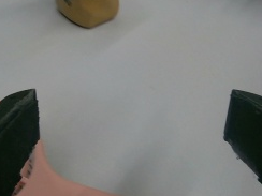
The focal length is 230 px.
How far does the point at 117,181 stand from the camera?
6.67 inches

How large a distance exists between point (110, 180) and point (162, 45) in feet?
0.564

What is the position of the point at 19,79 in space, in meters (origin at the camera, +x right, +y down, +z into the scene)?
(-0.107, -0.017, 0.214)

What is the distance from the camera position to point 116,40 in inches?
10.77

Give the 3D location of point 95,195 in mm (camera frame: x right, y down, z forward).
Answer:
(-20, 56, 135)

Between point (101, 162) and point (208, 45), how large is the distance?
19.9cm

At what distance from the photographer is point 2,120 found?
6.8 centimetres

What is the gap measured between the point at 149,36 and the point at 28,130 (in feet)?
0.755

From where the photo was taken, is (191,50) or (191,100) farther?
(191,50)

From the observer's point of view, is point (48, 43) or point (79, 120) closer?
point (79, 120)

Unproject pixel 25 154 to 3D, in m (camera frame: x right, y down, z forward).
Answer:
(-0.037, 0.020, 0.081)

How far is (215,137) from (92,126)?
104 millimetres

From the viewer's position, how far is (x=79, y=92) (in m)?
0.215

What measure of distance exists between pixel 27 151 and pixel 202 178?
5.50 inches

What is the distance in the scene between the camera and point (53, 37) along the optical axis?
260 millimetres

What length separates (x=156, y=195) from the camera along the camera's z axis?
6.61 inches

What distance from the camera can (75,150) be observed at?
179 mm

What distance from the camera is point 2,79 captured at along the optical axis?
21.1 cm

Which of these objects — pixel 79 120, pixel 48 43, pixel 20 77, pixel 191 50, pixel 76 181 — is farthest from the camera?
pixel 191 50

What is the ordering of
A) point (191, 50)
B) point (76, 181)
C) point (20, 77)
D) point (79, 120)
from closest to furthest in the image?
point (76, 181), point (79, 120), point (20, 77), point (191, 50)

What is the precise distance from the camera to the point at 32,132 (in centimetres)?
8.7

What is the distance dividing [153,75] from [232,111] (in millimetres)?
155

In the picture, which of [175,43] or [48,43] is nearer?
[48,43]
